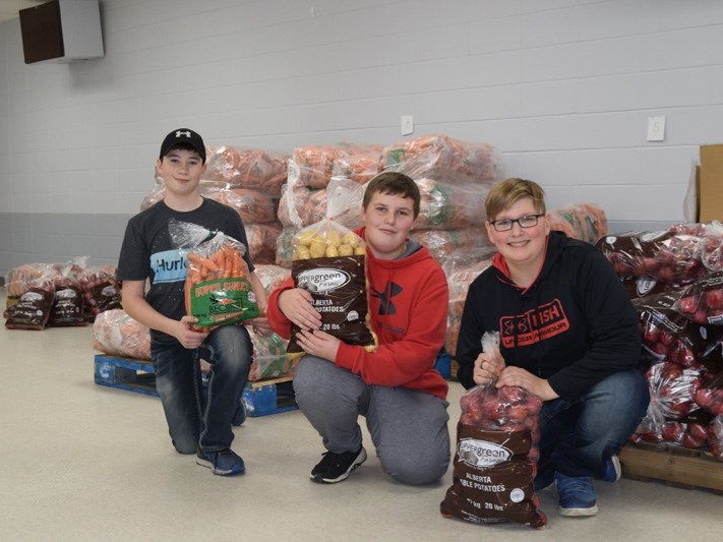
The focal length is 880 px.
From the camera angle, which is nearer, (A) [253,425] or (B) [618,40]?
(A) [253,425]

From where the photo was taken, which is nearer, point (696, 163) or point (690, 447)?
point (690, 447)

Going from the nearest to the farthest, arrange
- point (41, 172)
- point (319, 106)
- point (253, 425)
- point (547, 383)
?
point (547, 383) → point (253, 425) → point (319, 106) → point (41, 172)

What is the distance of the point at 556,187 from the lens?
5366 millimetres

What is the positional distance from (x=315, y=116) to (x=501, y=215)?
428cm

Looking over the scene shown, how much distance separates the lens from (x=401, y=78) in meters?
6.07

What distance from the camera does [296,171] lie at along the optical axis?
5.24 m

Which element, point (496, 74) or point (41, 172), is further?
point (41, 172)

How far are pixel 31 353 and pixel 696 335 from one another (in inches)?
171

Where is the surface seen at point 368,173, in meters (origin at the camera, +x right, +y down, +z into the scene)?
(0.04, -0.55, 4.97)

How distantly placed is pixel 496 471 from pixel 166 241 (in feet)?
4.79

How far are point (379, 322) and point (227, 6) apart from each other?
5047mm

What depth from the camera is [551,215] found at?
4449 millimetres

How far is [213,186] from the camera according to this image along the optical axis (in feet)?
18.5

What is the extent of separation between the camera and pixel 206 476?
303 cm

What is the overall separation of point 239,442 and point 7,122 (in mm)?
7963

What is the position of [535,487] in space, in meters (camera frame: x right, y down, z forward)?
(0.54, 0.67, 2.71)

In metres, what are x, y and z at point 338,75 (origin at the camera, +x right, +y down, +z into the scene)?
(-0.17, -1.44, 6.47)

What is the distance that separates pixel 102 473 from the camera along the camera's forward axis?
10.1 ft

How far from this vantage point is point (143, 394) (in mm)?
4383

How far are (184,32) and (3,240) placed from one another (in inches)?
166

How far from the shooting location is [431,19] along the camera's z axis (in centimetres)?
586

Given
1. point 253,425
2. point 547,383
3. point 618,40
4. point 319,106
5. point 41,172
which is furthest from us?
point 41,172
